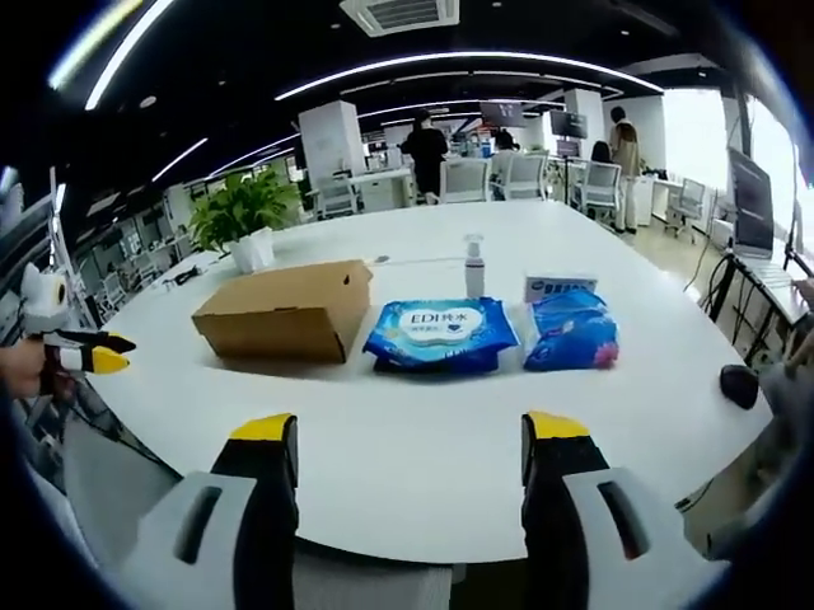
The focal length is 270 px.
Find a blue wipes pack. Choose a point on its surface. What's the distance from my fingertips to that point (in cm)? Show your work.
Where the fingertips would meet: at (430, 408), depth: about 12.8 cm
Blue wipes pack: at (455, 336), depth: about 32.2 cm
Ahead = object depth - fingertip depth = 32.2 - 12.8 = 19.4 cm
Right of the fingertips: about 4.7 cm
Down from the fingertips: about -1.1 cm
Distance = sqrt(ahead^2 + right^2 + down^2) = sqrt(19.4^2 + 4.7^2 + (-1.1)^2) = 20.0 cm
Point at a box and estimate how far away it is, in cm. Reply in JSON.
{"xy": [300, 314], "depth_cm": 32.8}
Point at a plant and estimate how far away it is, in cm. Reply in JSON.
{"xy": [252, 203], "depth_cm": 69.0}
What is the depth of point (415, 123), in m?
2.43
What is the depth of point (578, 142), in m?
2.60
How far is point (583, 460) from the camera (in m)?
0.06
